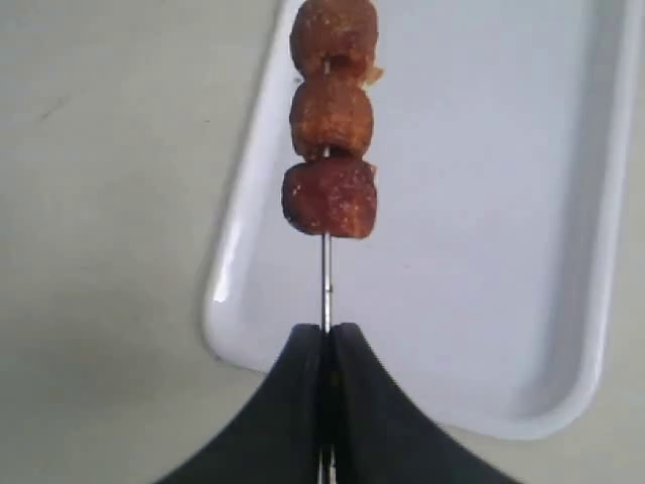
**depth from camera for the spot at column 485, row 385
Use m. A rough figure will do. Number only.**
0.20

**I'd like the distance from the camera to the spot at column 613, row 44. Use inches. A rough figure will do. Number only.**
8

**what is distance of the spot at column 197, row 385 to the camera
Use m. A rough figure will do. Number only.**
0.27

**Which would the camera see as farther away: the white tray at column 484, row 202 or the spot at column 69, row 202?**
spot at column 69, row 202

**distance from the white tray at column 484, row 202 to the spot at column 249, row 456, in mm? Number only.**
177

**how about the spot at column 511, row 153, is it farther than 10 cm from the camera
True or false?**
True

